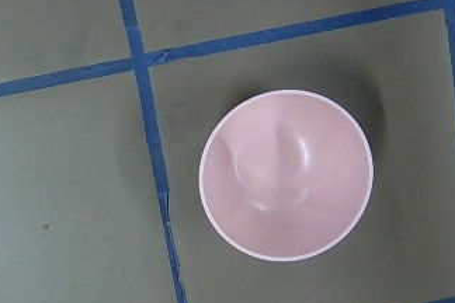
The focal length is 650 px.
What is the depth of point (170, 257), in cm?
50.3
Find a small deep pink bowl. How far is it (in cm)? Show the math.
Location: (285, 162)
Endpoints: (200, 176), (372, 176)
Apparent size = 372 - 200 = 172 px
Actual size ≈ 11.7 cm
Depth = focal length * actual size / apparent size = 650 * 11.7 / 172 = 44.2 cm
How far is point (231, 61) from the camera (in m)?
0.481
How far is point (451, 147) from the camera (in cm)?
49.9
